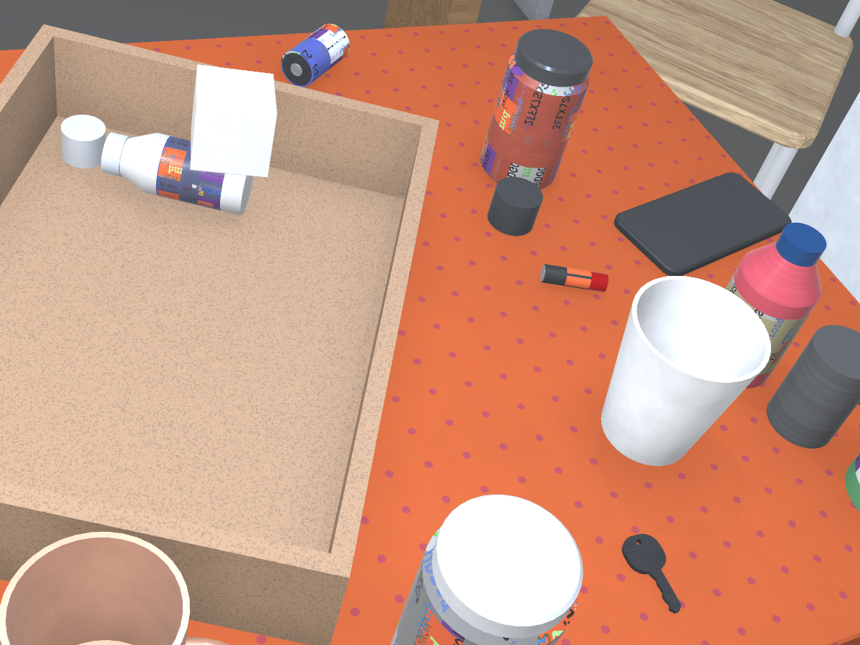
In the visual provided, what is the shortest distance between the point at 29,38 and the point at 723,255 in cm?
180.3

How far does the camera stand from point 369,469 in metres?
0.59

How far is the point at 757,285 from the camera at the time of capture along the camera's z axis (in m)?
0.75

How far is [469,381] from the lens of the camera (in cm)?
75.5

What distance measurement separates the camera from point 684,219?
918mm

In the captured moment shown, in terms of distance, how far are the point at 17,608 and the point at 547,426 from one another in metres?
0.37

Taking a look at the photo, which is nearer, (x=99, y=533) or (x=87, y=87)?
(x=99, y=533)

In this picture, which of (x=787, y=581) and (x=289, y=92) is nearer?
(x=787, y=581)

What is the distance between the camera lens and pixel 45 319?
713mm

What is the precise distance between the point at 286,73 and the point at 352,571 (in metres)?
0.48

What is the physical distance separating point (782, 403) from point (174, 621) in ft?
1.49

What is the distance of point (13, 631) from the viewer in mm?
495

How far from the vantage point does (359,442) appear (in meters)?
0.60

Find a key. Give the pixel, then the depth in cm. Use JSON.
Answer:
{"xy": [650, 565], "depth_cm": 67.6}

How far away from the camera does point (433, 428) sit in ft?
2.36

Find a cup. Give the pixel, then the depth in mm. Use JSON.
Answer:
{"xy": [666, 393], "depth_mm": 674}

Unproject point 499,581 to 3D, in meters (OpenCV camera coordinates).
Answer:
(0.031, 0.118, 0.500)

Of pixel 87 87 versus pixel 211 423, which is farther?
pixel 87 87

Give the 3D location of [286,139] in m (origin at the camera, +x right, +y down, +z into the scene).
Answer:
(-0.110, -0.140, 0.844)
